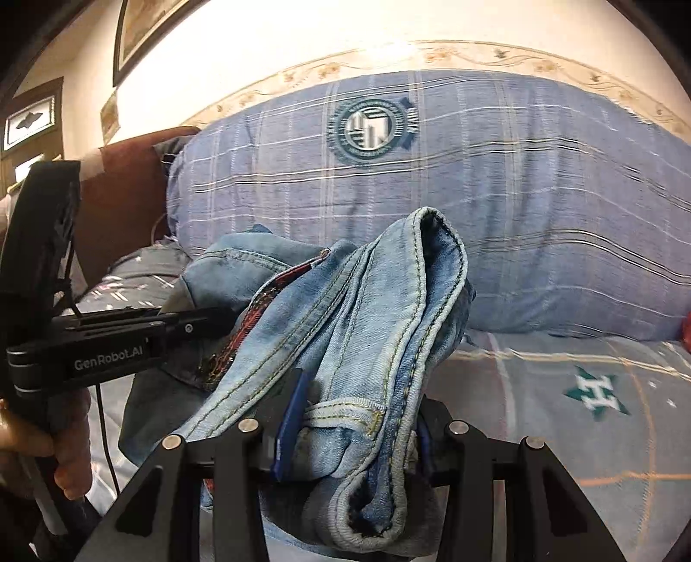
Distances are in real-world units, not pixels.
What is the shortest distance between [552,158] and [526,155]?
0.047m

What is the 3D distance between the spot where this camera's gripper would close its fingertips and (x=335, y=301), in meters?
0.039

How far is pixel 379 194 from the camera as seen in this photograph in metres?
0.390

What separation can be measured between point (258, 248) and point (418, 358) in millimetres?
123

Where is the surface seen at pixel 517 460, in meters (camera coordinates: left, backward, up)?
(-0.052, -0.059, -0.049)

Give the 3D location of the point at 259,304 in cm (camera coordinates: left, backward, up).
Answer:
(5.0, -14.0, -0.1)

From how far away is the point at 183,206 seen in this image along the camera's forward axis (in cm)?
53.9

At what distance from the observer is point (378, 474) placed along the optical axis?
0.077 meters

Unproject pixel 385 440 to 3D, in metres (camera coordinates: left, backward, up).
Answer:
(-0.012, -0.081, -0.047)

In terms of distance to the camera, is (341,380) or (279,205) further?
(279,205)

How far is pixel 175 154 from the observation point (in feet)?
1.838

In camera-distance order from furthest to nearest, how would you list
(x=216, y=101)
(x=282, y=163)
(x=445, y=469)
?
1. (x=216, y=101)
2. (x=282, y=163)
3. (x=445, y=469)

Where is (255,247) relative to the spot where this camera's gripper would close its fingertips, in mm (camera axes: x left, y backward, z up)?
(63, -34, 73)

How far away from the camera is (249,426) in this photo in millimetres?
74

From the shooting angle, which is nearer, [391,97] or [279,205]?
[391,97]

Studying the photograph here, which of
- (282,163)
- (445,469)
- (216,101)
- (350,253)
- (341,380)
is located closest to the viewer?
(445,469)

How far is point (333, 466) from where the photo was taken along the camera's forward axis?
0.082 metres

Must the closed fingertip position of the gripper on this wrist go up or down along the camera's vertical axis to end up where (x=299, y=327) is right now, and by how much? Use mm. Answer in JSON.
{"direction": "up", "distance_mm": 24}

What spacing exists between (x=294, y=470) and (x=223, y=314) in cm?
10.2

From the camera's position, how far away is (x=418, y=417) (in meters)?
0.084

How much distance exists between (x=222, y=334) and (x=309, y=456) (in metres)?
0.094

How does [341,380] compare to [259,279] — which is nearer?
[341,380]

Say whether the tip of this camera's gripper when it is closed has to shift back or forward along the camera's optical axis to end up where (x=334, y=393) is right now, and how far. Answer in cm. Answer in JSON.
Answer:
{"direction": "back", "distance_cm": 2.9}

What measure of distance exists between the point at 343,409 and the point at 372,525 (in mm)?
45

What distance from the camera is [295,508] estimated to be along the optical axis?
7.8 cm

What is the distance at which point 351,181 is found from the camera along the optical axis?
0.400 metres

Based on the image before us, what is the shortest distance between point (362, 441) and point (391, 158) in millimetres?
401
